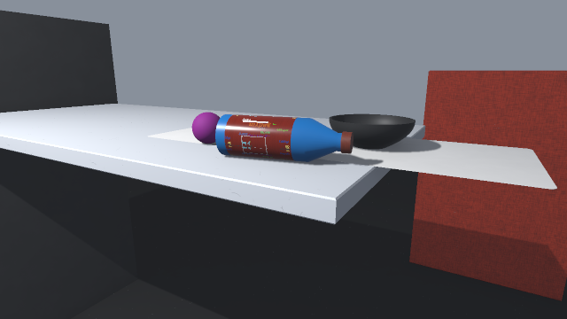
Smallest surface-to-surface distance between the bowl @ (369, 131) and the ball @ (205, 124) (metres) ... 0.19m
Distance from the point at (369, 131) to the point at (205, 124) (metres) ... 0.28m
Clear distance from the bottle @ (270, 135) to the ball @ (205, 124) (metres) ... 0.05m
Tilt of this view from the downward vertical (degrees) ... 76 deg
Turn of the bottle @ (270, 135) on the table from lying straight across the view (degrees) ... 19 deg
